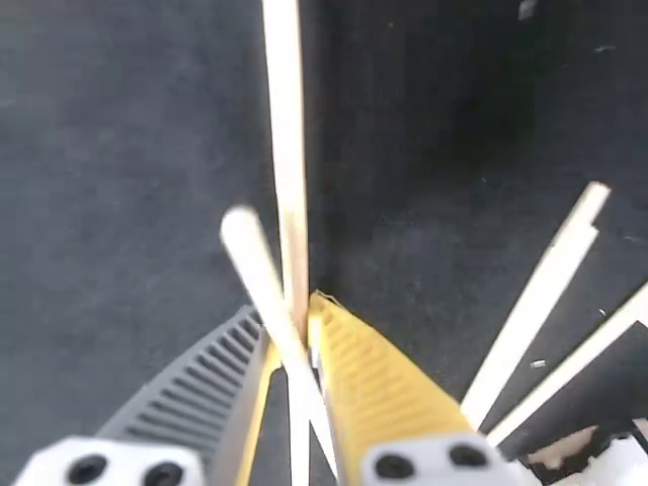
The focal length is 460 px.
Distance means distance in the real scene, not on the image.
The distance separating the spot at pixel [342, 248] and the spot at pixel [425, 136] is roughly 0.04 meters.
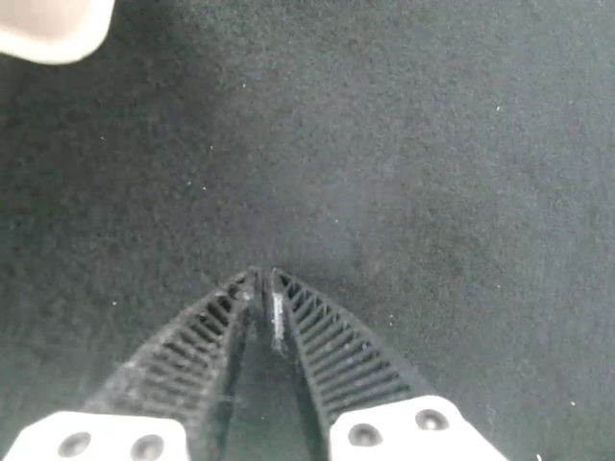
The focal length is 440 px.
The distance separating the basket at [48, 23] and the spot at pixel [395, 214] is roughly 0.14 meters.
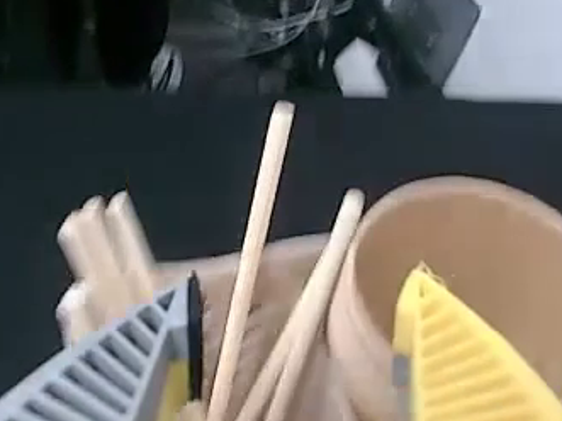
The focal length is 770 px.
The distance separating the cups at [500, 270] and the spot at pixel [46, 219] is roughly 0.26 meters.
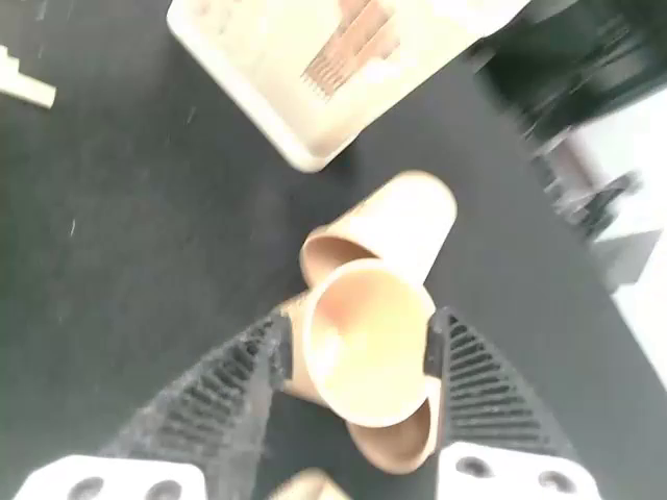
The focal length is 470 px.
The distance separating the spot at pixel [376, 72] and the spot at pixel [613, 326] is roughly 0.32 meters.
